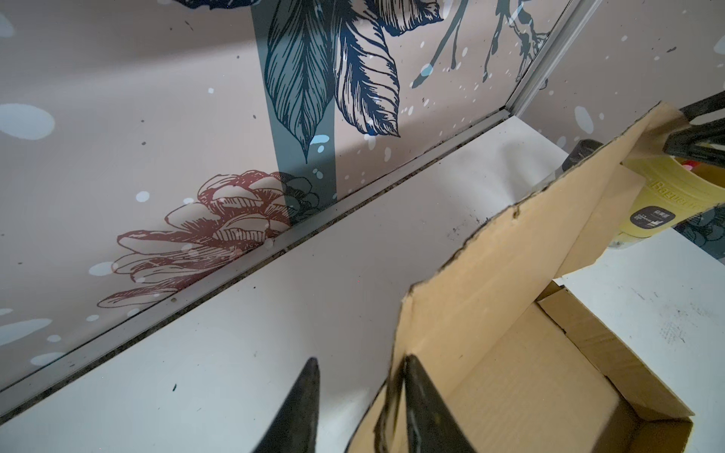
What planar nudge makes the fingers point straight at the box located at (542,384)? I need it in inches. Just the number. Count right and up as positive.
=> 8.6, -8.4
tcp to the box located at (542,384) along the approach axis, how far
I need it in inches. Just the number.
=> 5.0
